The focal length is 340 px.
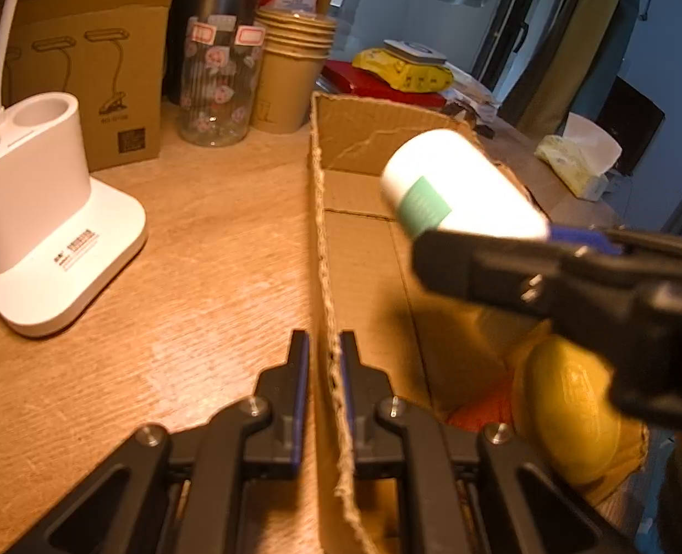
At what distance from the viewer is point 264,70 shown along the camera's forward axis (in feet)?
0.79

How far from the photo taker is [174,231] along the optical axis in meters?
0.18

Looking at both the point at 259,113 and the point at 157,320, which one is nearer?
the point at 157,320

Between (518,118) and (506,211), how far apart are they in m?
1.21

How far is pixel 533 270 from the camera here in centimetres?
6.5

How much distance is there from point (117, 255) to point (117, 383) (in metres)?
0.07

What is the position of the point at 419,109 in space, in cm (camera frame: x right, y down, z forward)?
(6.1, -12.6, 23.0)

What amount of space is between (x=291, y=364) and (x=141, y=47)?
21.0 centimetres

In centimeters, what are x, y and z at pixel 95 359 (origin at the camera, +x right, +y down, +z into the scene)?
(-10.7, 3.8, 11.7)

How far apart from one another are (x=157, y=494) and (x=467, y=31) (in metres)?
2.13

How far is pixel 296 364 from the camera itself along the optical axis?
0.328 ft

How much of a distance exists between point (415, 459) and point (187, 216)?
184mm

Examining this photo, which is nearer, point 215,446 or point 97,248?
point 215,446

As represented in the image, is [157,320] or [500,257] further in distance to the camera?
[157,320]

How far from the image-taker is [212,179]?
0.22 m

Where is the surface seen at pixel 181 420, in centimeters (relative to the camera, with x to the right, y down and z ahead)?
(-6.3, 5.9, 11.7)

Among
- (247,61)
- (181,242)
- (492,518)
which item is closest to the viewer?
(492,518)

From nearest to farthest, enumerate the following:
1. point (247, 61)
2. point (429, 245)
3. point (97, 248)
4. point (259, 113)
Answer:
point (429, 245) < point (97, 248) < point (247, 61) < point (259, 113)

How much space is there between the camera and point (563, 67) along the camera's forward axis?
0.79 metres

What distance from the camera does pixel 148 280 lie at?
0.504ft

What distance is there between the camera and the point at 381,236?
0.738 feet

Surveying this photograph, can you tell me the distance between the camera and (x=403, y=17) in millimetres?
1915

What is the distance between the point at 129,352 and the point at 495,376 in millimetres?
188
